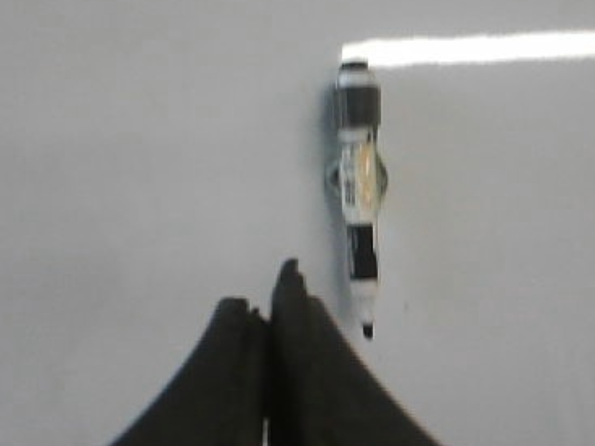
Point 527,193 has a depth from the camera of 40.0 centimeters.
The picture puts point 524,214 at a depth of 40.1 centimeters.
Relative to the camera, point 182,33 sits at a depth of 38.7 centimeters.
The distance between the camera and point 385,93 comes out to 39.3 centimeters.
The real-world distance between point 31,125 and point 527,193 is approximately 25.0 centimeters.
